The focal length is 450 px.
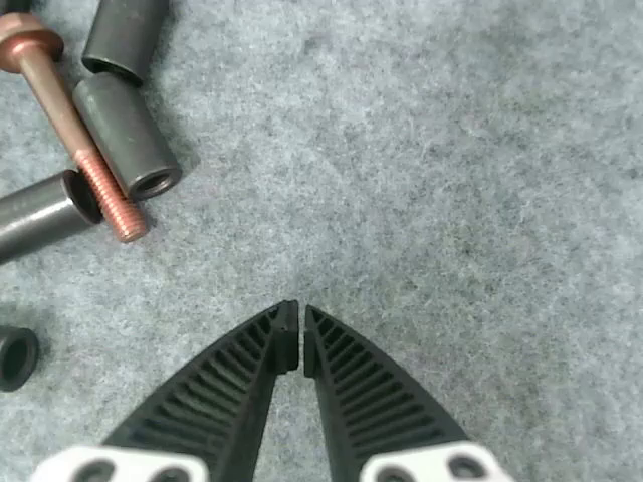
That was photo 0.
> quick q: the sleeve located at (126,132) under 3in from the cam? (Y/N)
N.
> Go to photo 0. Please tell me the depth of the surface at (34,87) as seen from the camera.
5.4in.
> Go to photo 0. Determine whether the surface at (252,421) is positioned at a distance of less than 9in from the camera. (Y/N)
Y.
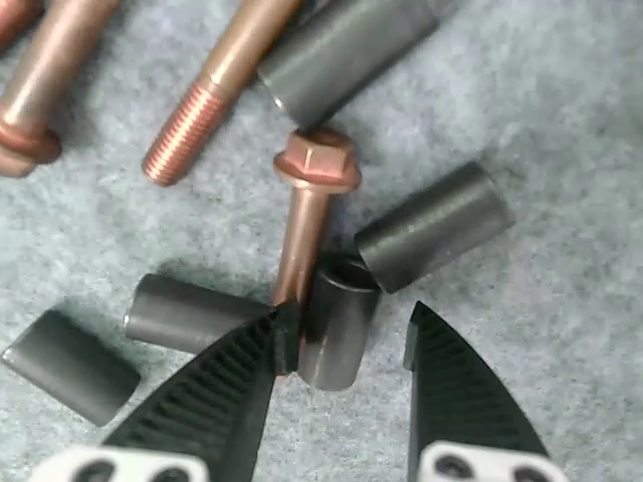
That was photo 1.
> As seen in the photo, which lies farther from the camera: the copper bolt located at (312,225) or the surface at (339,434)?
The surface at (339,434).
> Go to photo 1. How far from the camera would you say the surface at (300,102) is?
3.6in.
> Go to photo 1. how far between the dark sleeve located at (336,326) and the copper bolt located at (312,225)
1.1in.
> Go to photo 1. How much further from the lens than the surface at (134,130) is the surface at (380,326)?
0.9in.
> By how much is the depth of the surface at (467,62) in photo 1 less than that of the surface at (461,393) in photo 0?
1.3in.
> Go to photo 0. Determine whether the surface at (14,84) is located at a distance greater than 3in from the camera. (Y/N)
Y.
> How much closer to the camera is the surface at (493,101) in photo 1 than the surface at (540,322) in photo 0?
1.3in.
